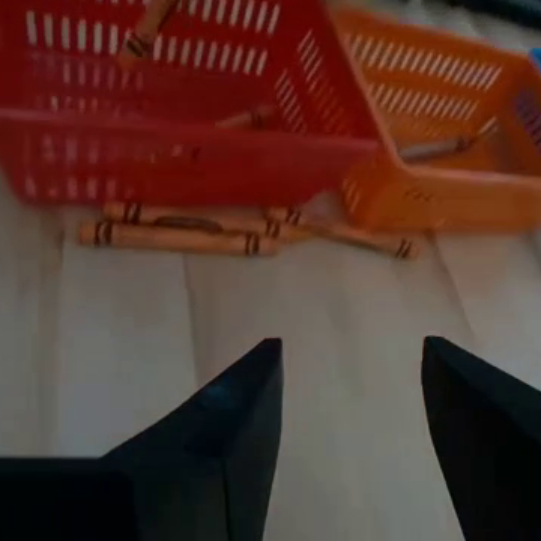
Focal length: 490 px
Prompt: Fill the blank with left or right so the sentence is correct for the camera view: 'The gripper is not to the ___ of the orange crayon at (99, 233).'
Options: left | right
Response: left

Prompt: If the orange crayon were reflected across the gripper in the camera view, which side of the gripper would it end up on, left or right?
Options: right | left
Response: right

